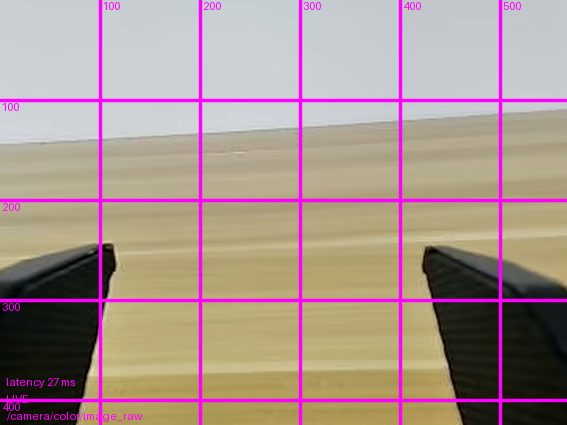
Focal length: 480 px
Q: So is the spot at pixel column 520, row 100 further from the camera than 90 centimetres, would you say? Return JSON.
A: {"estimate": false}
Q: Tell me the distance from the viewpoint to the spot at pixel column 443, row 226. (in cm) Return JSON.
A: {"estimate_cm": 32.5}
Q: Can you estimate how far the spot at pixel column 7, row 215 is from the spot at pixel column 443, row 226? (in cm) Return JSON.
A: {"estimate_cm": 33.6}
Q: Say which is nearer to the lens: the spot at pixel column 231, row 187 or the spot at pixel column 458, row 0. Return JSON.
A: {"estimate": "spot at pixel column 231, row 187"}
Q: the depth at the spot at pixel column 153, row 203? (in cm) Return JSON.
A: {"estimate_cm": 38.4}
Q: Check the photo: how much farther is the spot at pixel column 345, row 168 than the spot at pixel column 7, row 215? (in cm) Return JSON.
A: {"estimate_cm": 6.7}
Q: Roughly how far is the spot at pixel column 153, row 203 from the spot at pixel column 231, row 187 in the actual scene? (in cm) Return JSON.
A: {"estimate_cm": 6.8}
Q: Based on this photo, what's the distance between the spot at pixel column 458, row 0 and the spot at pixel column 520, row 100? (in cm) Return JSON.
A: {"estimate_cm": 13.1}
